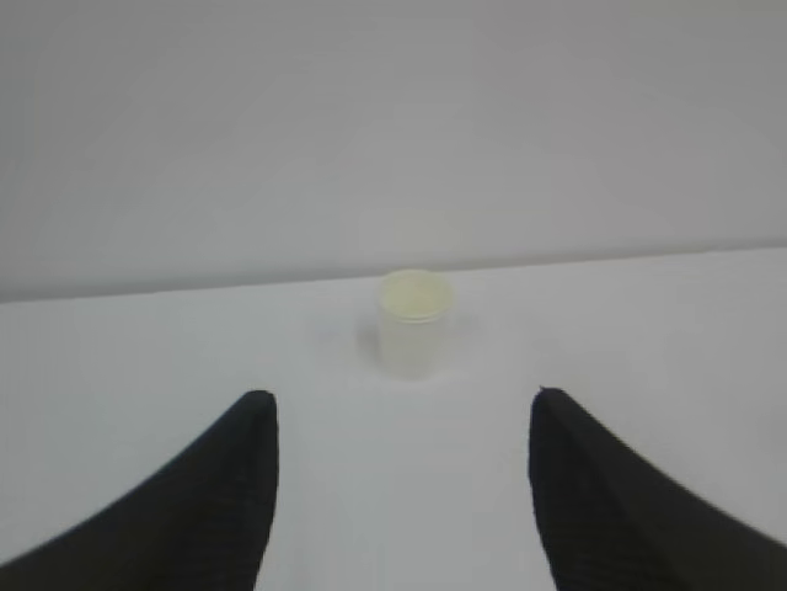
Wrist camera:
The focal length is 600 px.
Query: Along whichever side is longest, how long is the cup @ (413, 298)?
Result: 10.0cm
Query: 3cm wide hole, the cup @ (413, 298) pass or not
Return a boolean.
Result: False
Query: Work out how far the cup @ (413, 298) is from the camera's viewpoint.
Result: 56.1cm
